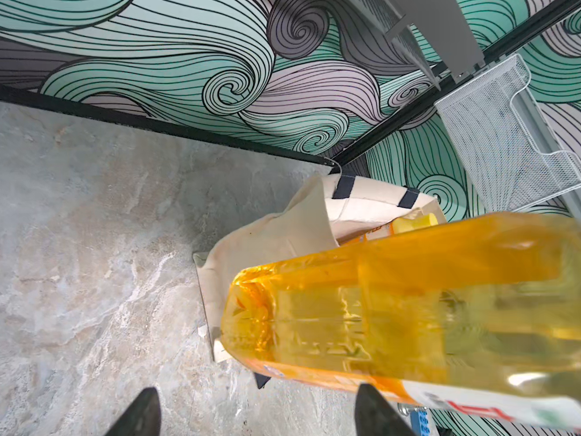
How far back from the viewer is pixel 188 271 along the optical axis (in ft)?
1.374

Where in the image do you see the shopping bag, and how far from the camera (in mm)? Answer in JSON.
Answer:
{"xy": [266, 240], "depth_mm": 323}

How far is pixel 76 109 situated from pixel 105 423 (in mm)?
386

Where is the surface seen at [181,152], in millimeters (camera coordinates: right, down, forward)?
(-191, -105, 496)

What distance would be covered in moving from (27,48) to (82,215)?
198 mm

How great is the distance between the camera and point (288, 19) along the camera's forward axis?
0.457 metres

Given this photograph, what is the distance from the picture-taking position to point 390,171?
0.878m

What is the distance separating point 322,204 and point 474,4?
534 mm

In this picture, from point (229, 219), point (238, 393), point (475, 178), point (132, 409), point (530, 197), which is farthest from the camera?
point (475, 178)

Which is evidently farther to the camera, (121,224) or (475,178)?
(475,178)

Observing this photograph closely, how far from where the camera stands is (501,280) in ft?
0.384

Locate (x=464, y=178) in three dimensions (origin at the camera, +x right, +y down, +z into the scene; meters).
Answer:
(0.409, -0.087, 0.766)

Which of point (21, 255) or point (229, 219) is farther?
point (229, 219)

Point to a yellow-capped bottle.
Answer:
(417,223)

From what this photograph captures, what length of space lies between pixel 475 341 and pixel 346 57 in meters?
0.570

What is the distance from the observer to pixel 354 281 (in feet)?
0.458

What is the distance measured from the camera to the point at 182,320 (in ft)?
1.257

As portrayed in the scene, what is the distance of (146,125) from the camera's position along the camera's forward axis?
477 mm

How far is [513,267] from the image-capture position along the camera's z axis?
0.117 meters
